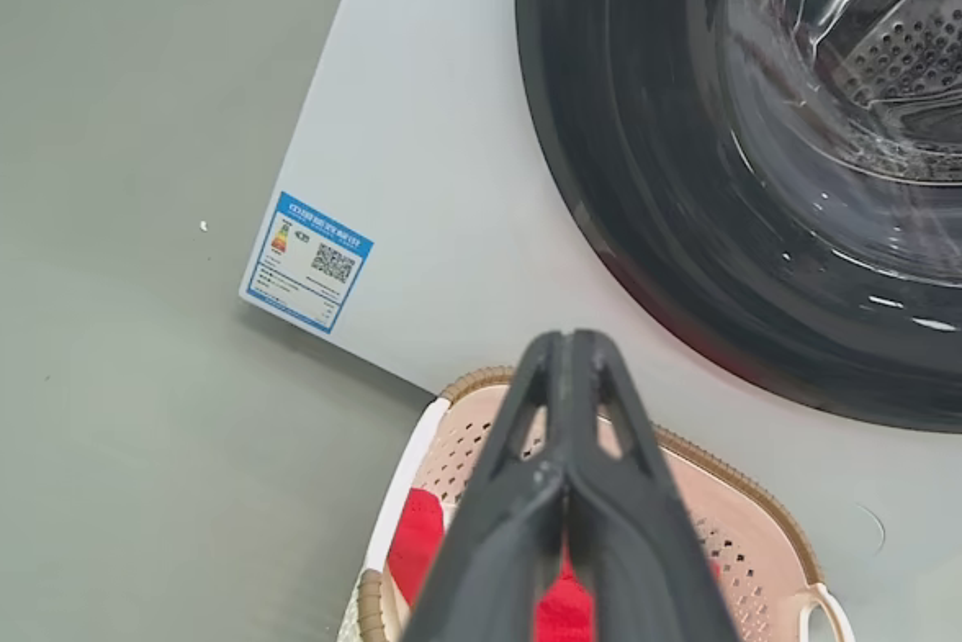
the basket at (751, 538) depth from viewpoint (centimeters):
56.0
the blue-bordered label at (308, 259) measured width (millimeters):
72
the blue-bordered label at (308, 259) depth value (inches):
22.5
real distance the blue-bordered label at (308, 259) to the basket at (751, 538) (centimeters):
37.0
